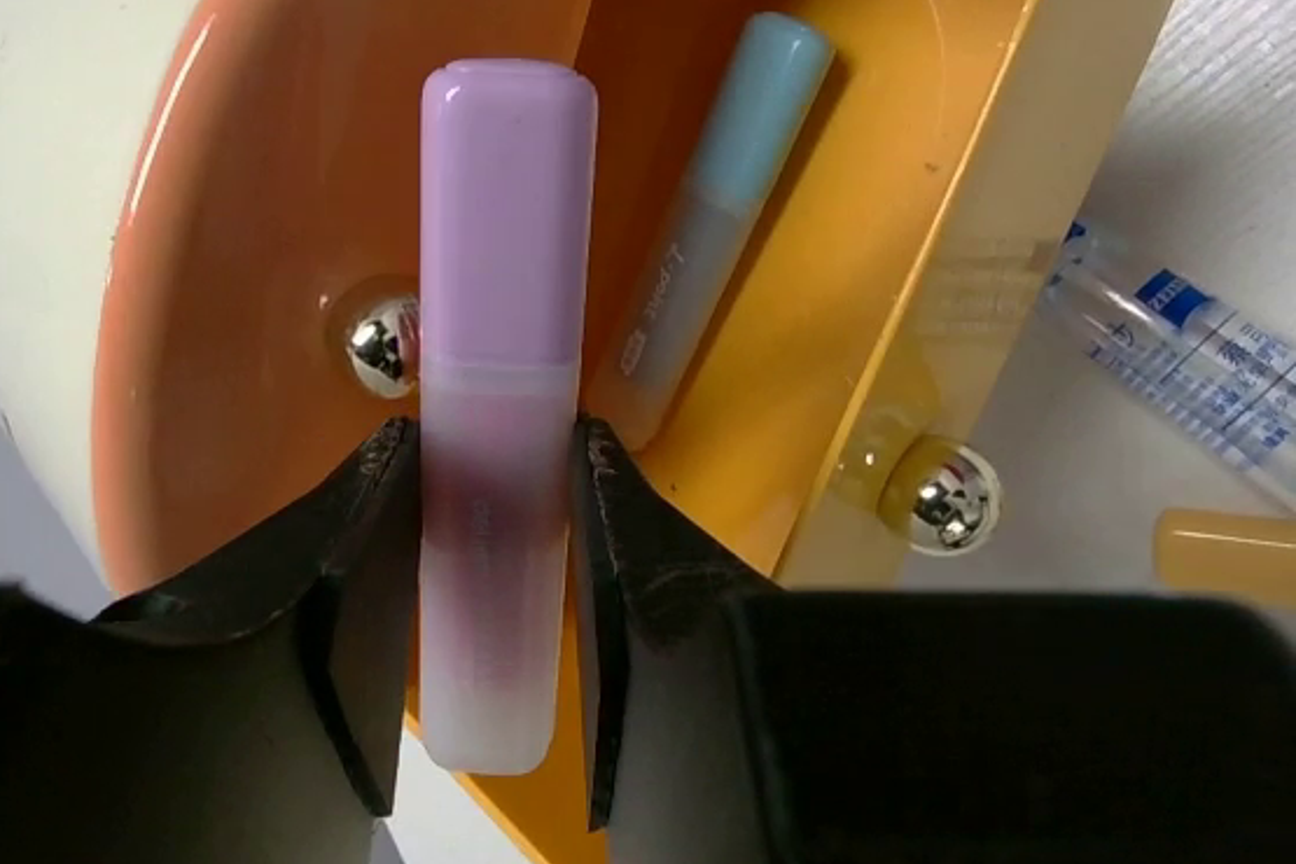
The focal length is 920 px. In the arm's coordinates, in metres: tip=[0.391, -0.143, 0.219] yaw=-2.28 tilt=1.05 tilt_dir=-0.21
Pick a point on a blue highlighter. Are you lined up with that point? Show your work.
Blue highlighter: at (725, 216)
Spot straight below the gripper: (498, 441)
Error right in the picture ≈ -0.010 m (measured in the arm's xy plane; from this camera angle, the point appears right of the landing spot)
Error up in the picture ≈ 0.045 m
Picture right, in the arm's axes = (cos(yaw), sin(yaw)) = (cos(-2.28), sin(-2.28)) = (-0.651, -0.759)
Picture up, in the arm's axes = (-sin(yaw), cos(yaw)) = (0.759, -0.651)
Move = error right · picture right + error up · picture up = -0.010 · (-0.651, -0.759) + 0.045 · (0.759, -0.651) = (0.041, -0.022) m
Goal = tip + move = (0.391, -0.143) + (0.041, -0.022) = (0.432, -0.165) m
Length of the move = √(0.041² + (-0.022)²) = 0.047 m
Lined up (within 0.02 m)? 0.047 ≥ 0.02, so no
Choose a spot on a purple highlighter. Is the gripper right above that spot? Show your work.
Purple highlighter: at (503, 353)
Spot straight below the gripper: (498, 441)
Error right in the picture ≈ 0.013 m
Error up in the picture ≈ 0.015 m
Picture right, in the arm's axes = (cos(yaw), sin(yaw)) = (cos(-2.28), sin(-2.28)) = (-0.651, -0.759)
Picture up, in the arm's axes = (-sin(yaw), cos(yaw)) = (0.759, -0.651)
Move = error right · picture right + error up · picture up = 0.013 · (-0.651, -0.759) + 0.015 · (0.759, -0.651) = (0.003, -0.020) m
Goal = tip + move = (0.391, -0.143) + (0.003, -0.020) = (0.394, -0.163) m
Length of the move = √(0.003² + (-0.020)²) = 0.02022 m
Lined up (within 0.02 m)? 0.02022 ≥ 0.02, so no
